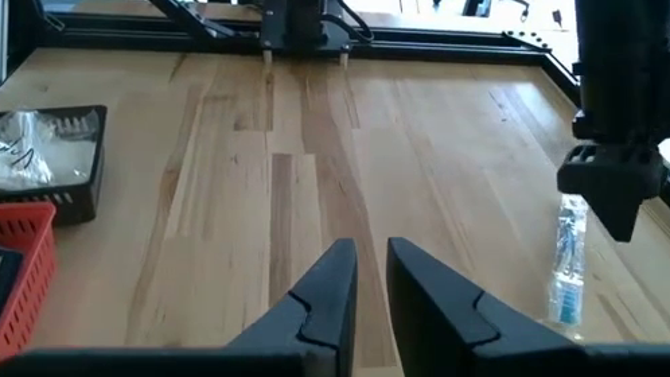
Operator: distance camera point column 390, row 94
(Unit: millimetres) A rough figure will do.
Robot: Somewhere near 555 mm.
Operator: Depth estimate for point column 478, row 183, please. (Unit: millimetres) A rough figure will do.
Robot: About 445 mm.
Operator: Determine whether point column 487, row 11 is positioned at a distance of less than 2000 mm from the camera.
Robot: no
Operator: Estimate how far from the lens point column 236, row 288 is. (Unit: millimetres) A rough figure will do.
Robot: Estimated at 330 mm.
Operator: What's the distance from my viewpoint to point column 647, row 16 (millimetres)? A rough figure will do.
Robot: Somewhere near 273 mm.
